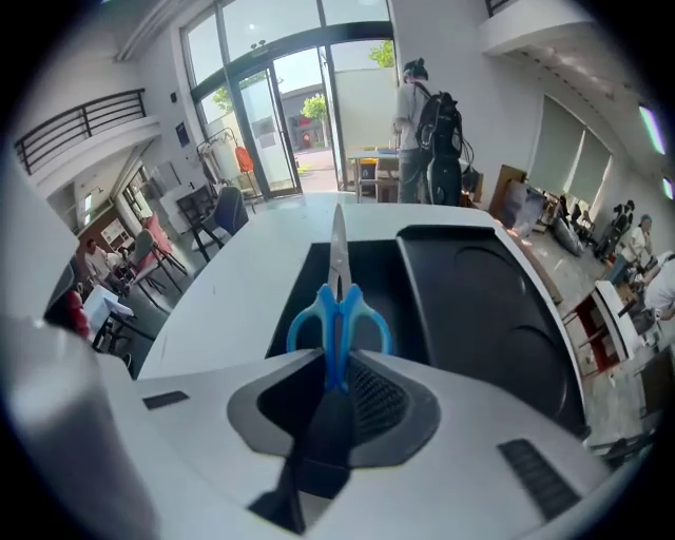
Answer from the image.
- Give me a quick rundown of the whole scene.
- A pair of scissors stands upright at the gripper, in front of a white table with a black tray-like piece on it. Behind that is a bright indoor space with tall glass doors, chairs and a person standing near the entrance. More people and equipment are visible off to the sides.
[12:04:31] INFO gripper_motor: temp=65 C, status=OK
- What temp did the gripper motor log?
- The gripper motor logged 65 C.
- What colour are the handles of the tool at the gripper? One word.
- Blue
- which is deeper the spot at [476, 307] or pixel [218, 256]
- pixel [218, 256]
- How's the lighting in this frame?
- Bright daylight from the glass doors
